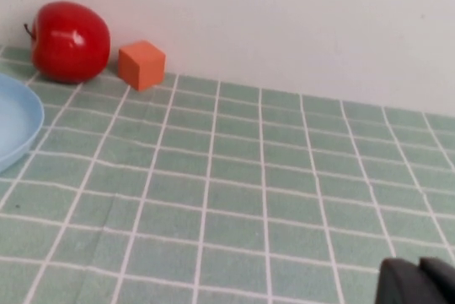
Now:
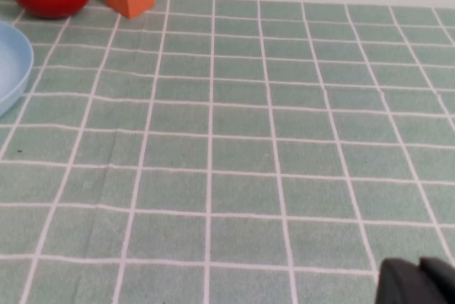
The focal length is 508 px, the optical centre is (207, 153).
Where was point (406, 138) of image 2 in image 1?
[392, 231]
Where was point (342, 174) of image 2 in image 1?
[329, 260]
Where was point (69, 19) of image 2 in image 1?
[81, 85]
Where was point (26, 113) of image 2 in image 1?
[29, 170]
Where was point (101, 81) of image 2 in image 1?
[105, 146]
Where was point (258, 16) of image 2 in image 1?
[259, 102]
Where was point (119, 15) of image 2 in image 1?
[128, 87]
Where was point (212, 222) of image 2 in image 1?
[199, 295]
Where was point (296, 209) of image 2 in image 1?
[282, 290]
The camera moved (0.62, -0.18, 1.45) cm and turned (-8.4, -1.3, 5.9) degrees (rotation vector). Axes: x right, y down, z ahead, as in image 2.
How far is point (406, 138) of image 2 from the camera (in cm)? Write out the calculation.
In image 1: (392, 231)
Lens distortion: small
Corrected for the turn = (392, 231) rotated by (8.4, 1.3, -5.9) degrees = (407, 136)
Disparity in y = 136 − 138 = -2 px, too small to triangulate
Depth by eye ≈ 40.7 cm
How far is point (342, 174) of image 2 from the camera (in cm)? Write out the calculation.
In image 1: (329, 260)
Lens distortion: small
Corrected for the turn = (329, 260) rotated by (8.4, 1.3, -5.9) degrees = (345, 171)
Disparity in x = 345 − 342 = 3 px, too small to triangulate
Depth by eye ≈ 36.9 cm
